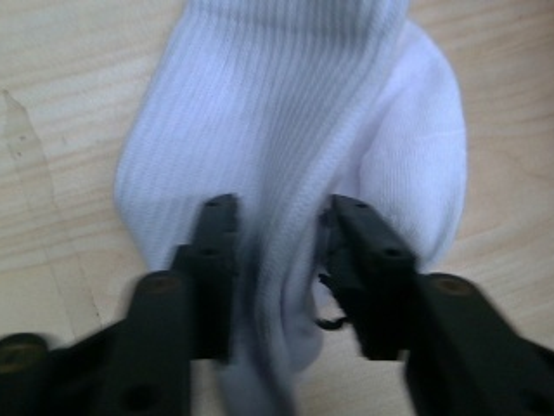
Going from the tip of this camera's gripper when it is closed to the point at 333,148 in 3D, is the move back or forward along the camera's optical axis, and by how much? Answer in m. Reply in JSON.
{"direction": "back", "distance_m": 0.025}

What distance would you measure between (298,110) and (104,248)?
0.075 metres

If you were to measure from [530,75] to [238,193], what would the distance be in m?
0.110

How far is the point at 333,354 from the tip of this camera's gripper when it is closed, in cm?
4.6

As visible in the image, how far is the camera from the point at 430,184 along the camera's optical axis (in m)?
0.099

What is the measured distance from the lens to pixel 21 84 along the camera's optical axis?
0.113 metres

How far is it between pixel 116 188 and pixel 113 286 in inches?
1.29

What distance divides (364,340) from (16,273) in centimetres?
10.7

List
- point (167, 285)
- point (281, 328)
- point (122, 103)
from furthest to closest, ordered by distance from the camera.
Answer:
point (122, 103), point (281, 328), point (167, 285)

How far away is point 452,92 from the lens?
3.98 inches

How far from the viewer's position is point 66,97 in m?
0.115

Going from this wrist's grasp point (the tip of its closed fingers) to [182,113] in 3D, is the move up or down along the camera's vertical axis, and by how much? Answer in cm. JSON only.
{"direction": "up", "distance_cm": 3.2}

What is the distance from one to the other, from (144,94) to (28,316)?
0.080m

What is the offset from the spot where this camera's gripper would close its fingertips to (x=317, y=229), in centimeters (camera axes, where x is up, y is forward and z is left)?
(0.2, -1.6, -0.9)

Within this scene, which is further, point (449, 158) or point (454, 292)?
point (449, 158)

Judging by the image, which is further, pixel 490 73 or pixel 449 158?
pixel 490 73

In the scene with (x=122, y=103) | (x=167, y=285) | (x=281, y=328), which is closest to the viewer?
(x=167, y=285)

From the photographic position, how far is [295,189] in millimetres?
89

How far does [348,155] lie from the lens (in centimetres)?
9.7

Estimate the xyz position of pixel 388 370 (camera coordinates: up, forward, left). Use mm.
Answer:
(-54, 128, -37)

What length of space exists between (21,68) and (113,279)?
0.074 metres

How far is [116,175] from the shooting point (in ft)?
0.366

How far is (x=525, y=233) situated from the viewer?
13.3 centimetres

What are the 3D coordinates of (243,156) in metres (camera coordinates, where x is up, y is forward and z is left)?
(0.013, 0.099, 0.009)

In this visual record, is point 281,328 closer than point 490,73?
Yes

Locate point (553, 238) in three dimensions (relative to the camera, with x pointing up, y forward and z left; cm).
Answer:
(-1.0, 13.4, -9.4)

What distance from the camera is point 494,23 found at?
13.1cm
